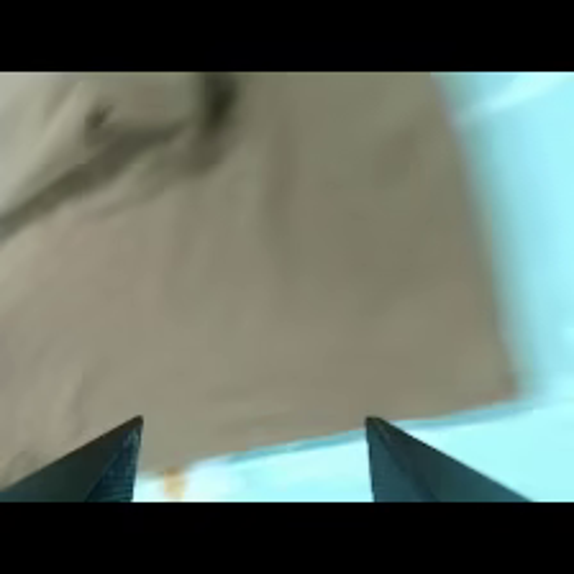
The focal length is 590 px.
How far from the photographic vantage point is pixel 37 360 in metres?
0.48

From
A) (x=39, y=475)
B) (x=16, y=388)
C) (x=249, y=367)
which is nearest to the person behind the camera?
(x=39, y=475)

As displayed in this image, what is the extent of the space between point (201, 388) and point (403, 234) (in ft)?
0.54

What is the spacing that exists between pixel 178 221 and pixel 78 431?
8.43 inches

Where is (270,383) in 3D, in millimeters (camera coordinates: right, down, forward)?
(12, 35, 323)

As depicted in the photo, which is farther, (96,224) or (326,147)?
(96,224)

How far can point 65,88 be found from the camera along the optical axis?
38.0 centimetres

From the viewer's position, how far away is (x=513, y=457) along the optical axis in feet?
0.81

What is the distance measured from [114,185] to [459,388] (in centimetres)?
24.0

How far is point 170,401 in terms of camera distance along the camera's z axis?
382mm

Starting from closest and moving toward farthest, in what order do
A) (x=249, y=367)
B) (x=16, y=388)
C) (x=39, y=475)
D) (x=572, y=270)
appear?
(x=39, y=475) → (x=572, y=270) → (x=249, y=367) → (x=16, y=388)

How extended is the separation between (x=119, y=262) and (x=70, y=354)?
0.10 metres

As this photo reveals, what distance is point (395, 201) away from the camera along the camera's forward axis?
25.2 centimetres

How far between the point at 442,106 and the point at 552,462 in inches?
5.87

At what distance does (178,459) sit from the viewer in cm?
39.2

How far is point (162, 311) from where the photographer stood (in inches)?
14.44

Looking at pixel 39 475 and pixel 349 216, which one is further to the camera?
pixel 349 216

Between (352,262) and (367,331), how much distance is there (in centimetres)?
3.3

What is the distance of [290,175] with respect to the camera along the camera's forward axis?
284 millimetres

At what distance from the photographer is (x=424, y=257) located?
0.25 metres

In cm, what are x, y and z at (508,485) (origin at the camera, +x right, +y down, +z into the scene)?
(11.1, 7.1, 25.1)

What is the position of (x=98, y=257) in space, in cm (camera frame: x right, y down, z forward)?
(-10.2, -4.1, 39.6)

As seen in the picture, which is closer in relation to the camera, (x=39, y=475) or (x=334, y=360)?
(x=39, y=475)
